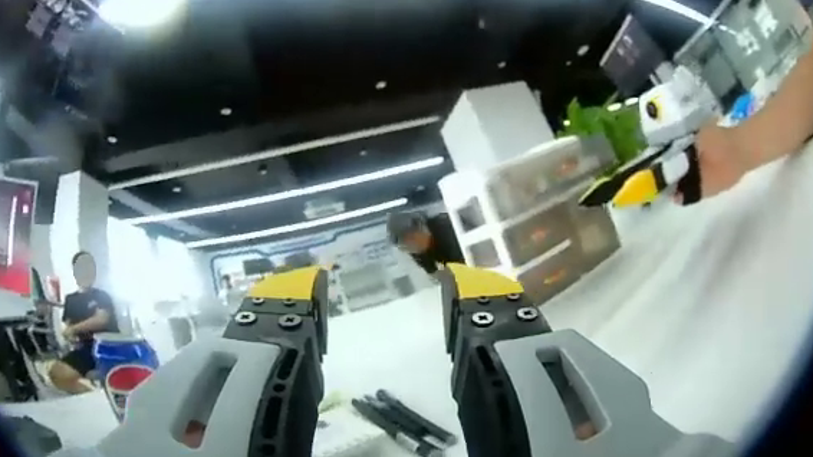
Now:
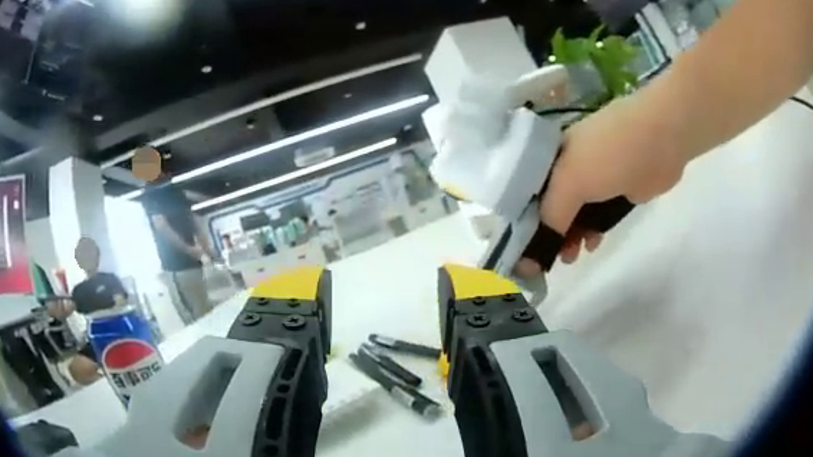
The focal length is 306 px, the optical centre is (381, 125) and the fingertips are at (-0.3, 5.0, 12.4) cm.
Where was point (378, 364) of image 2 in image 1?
[382, 414]
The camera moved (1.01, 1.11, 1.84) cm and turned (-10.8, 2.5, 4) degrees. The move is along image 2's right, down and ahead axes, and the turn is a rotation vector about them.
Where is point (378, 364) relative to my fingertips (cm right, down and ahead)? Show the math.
Match in image 1: (382, 414)
Lens distortion: too large to triangulate
Depth ≈ 19.6 cm
Right of the camera ≈ -0.2 cm
Down from the camera ≈ 19.7 cm
Offset = (right, down, depth) - fingertips = (-0.2, 19.7, 19.6) - (-0.3, 5.0, 12.4) = (0.1, 14.7, 7.2) cm
Between the fingers? no
